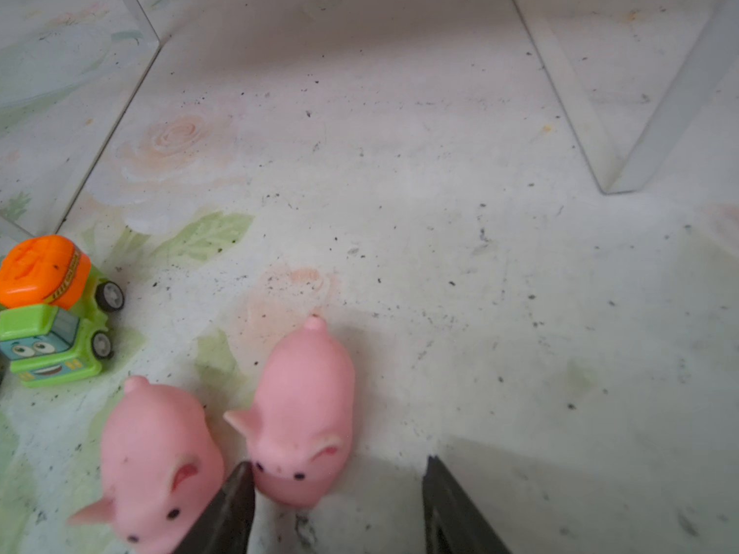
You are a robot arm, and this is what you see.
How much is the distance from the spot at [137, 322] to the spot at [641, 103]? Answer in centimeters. Just about 25.2 cm.
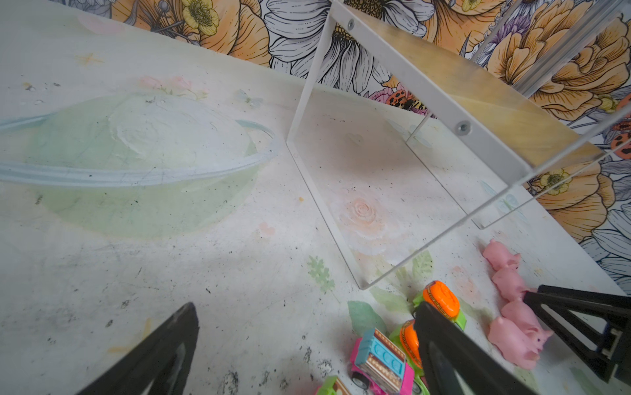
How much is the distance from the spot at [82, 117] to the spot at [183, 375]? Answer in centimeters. Just about 26.1 cm.
